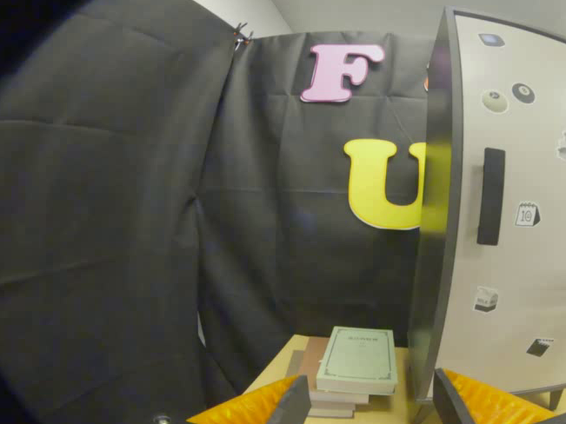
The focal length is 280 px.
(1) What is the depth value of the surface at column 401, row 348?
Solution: About 73.4 centimetres
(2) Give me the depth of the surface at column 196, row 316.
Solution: About 87.2 centimetres
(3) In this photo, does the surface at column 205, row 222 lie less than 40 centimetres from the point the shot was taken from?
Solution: No
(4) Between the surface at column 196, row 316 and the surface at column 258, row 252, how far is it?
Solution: About 33.9 centimetres
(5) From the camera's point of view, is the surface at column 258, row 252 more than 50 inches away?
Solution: No
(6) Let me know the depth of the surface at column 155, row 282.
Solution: About 77.2 centimetres
